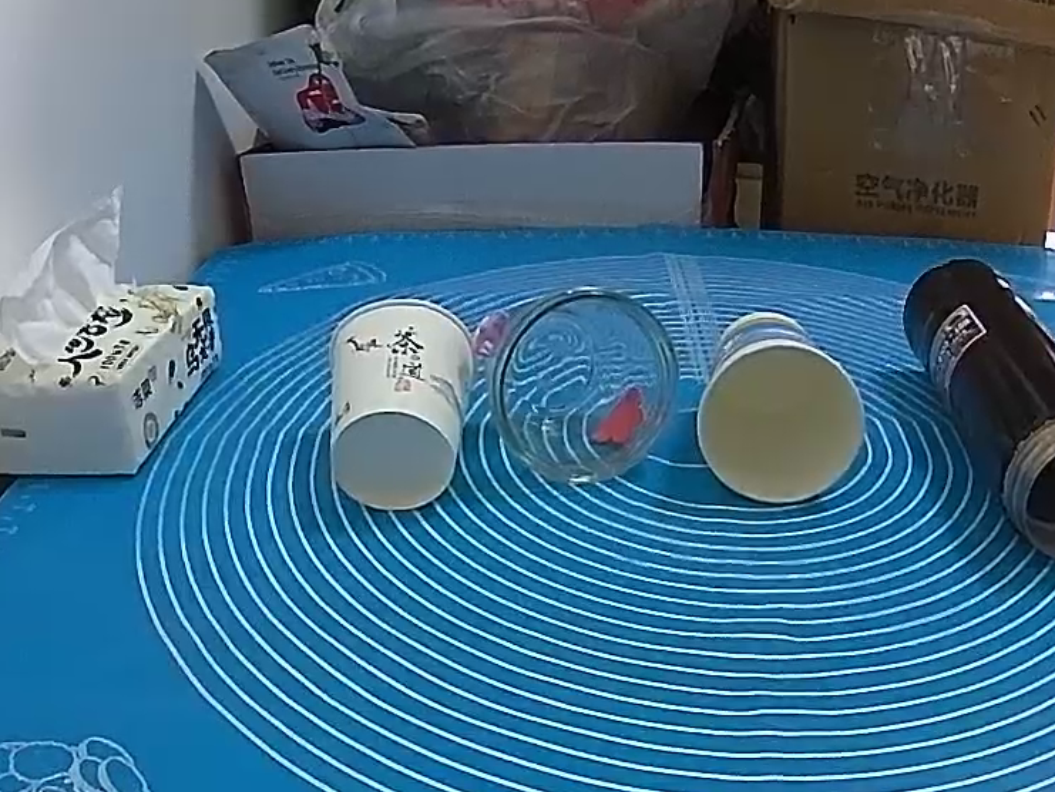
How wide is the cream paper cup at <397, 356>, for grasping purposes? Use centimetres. I'd say 5.4 centimetres.
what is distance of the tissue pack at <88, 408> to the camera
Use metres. Roughly 0.471 metres.
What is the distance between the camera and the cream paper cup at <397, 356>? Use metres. Around 0.443 metres.
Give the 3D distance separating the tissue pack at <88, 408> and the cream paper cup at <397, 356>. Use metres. Roughly 0.149 metres in a straight line.
